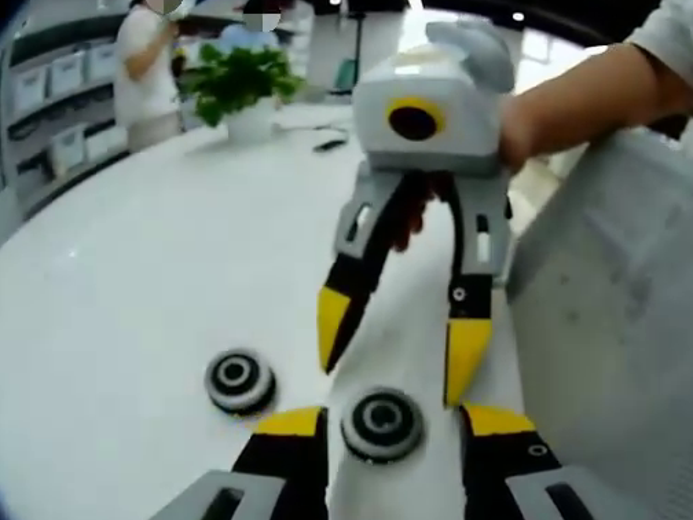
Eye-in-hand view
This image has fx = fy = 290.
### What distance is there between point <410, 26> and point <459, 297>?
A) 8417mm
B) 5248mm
B

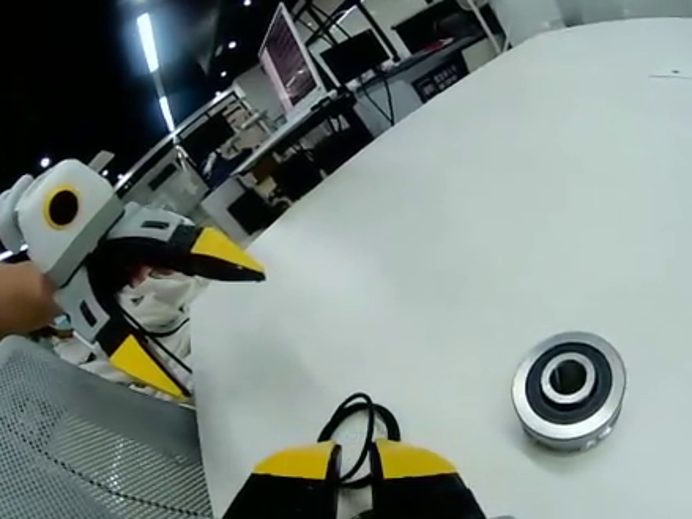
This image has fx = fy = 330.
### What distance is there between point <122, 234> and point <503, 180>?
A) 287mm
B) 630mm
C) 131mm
A

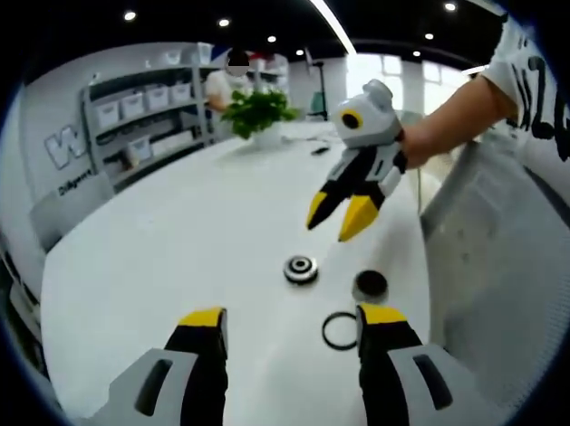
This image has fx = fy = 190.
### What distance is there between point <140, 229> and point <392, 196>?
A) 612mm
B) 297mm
A

